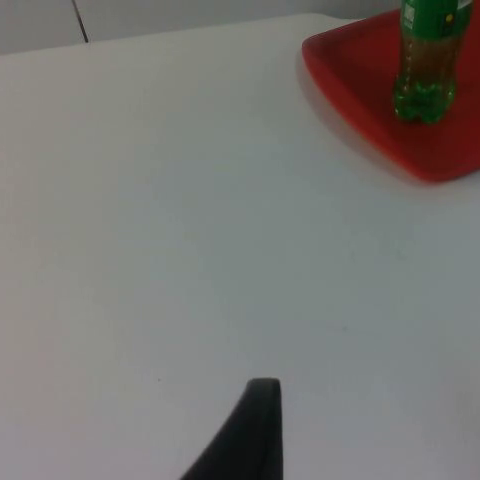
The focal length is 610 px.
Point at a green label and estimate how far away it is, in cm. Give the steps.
Position in the image: (426, 19)
Edge pixels: (402, 19), (469, 19)
Span in pixels = 469 − 402 = 67 px
True span ≈ 5.7 cm
Distance from the camera = focal length × true span ÷ span in pixels = 610 × 5.7 ÷ 67 = 51.9 cm
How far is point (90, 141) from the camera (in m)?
0.613
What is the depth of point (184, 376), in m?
0.444
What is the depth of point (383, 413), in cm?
42.2
